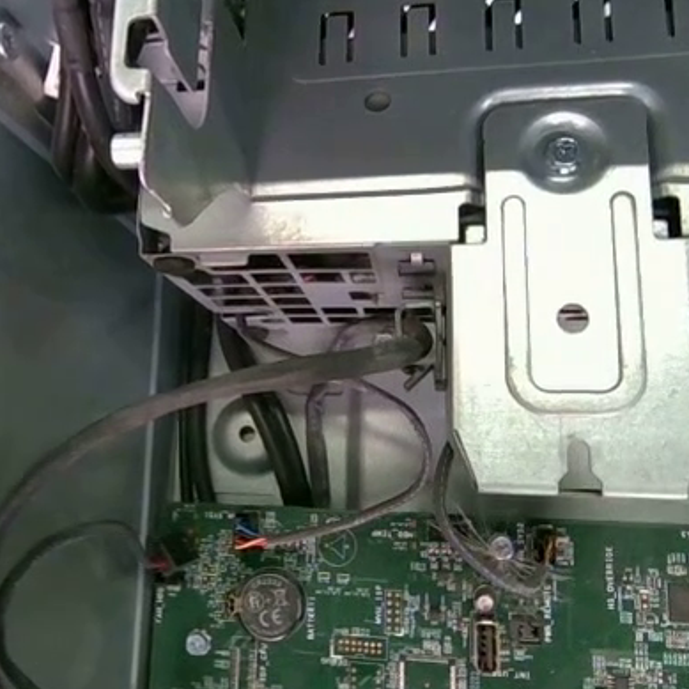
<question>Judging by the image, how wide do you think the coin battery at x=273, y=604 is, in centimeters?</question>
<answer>2.2 cm.</answer>
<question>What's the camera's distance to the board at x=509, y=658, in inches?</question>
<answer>8.1 in.</answer>
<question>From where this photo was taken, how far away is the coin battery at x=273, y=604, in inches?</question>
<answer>8.6 in.</answer>
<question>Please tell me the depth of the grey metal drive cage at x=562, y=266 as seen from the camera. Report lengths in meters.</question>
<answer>0.131 m.</answer>
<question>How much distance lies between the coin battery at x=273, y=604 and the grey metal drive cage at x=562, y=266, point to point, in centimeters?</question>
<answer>14.1 cm.</answer>
